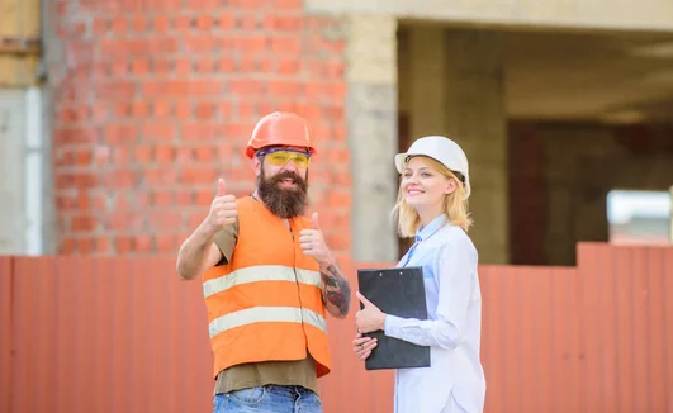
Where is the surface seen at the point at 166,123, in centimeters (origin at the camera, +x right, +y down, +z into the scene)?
(-119, -58, 904)

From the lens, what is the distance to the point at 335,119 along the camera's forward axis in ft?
30.1

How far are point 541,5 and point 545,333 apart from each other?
9.52 ft

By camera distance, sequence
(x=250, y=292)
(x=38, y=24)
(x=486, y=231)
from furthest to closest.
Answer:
(x=486, y=231) > (x=38, y=24) > (x=250, y=292)

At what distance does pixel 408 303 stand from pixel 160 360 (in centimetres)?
332

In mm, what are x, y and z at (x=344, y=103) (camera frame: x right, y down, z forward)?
(54, -740, 9215)

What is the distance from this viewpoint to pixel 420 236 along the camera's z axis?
4.86 m

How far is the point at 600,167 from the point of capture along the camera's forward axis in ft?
79.6

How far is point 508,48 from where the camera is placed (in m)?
15.4

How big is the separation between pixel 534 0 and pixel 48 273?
4.33 meters

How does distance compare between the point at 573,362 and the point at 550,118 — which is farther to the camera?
the point at 550,118

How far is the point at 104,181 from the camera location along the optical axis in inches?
360

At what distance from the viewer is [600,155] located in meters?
23.8

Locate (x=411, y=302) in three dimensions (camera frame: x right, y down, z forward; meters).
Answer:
(0.27, 0.35, 4.67)

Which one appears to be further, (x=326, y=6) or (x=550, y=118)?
(x=550, y=118)

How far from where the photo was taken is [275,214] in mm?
4993

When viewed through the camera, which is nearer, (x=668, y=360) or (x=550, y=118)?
(x=668, y=360)

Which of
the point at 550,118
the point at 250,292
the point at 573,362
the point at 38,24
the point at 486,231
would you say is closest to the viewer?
the point at 250,292

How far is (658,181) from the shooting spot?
991 inches

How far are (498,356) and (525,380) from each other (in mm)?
237

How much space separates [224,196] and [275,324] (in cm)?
52

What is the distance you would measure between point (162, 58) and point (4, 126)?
169 centimetres

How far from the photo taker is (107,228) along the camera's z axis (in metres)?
9.14
